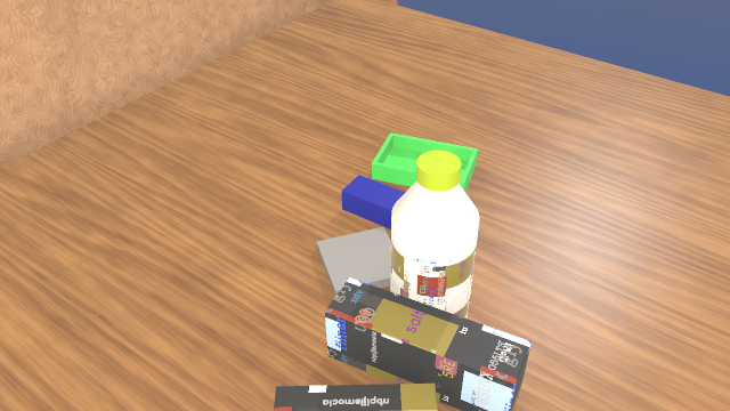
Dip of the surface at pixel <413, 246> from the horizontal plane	89°
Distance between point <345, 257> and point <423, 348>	15.3 centimeters
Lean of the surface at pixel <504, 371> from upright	89°
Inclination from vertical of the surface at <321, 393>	90°
